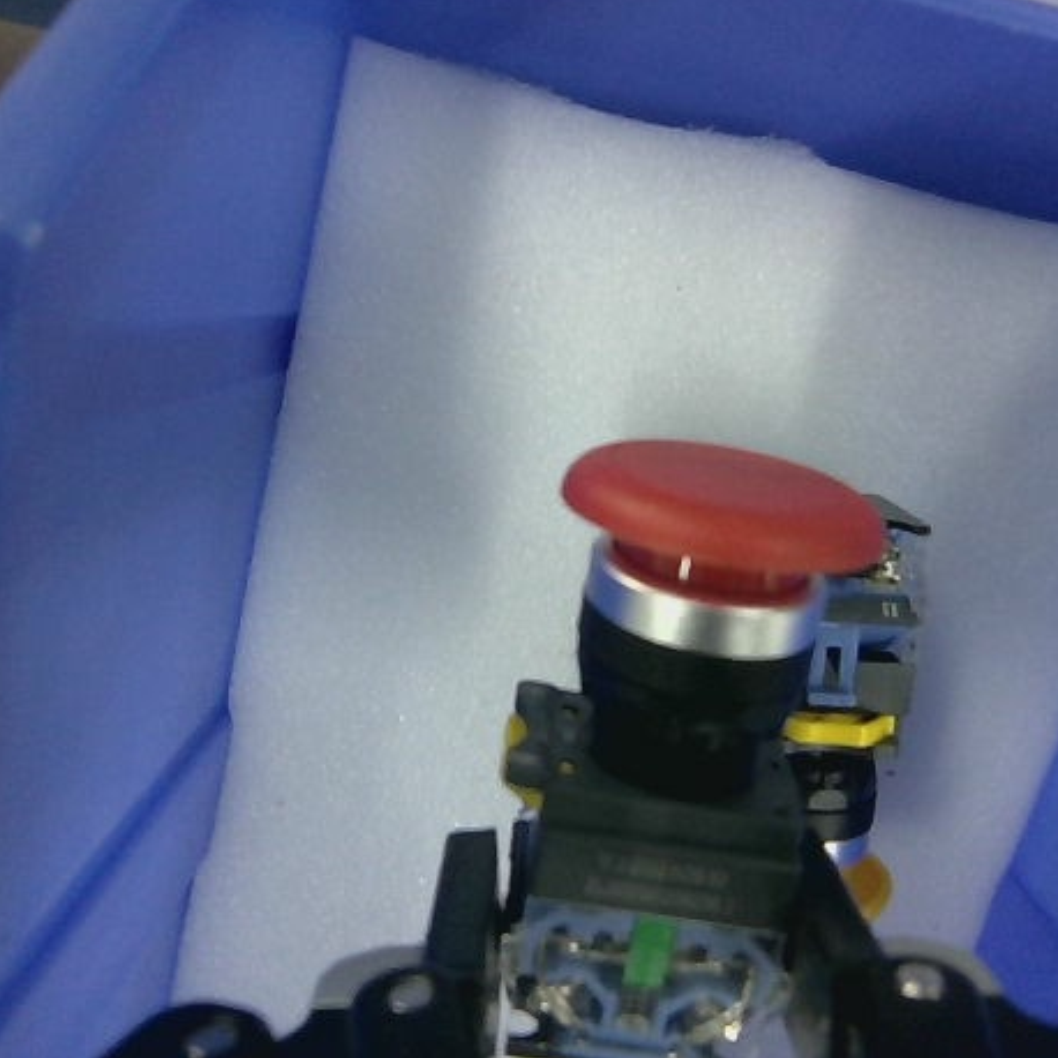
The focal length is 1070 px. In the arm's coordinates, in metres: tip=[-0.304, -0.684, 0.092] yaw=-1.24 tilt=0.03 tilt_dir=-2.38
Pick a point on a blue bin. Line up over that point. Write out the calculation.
Blue bin: pixel (114, 234)
Spot straight below the gripper: (631, 892)
Error right in the image ≈ -0.059 m
Error up in the image ≈ 0.094 m
Image right, in the arm's axes = (cos(yaw), sin(yaw)) = (cos(-1.24), sin(-1.24)) = (0.325, -0.946)
Image up, in the arm's axes = (-sin(yaw), cos(yaw)) = (0.946, 0.325)
Move = error right · image right + error up · image up = -0.059 · (0.325, -0.946) + 0.094 · (0.946, 0.325) = (0.070, 0.086) m
Goal = tip + move = (-0.304, -0.684) + (0.070, 0.086) = (-0.234, -0.598) m
Distance to move = √(0.070² + 0.086²) = 0.111 m
Lined up before the move (within 0.02 m)? 0.111 ≥ 0.02, so no
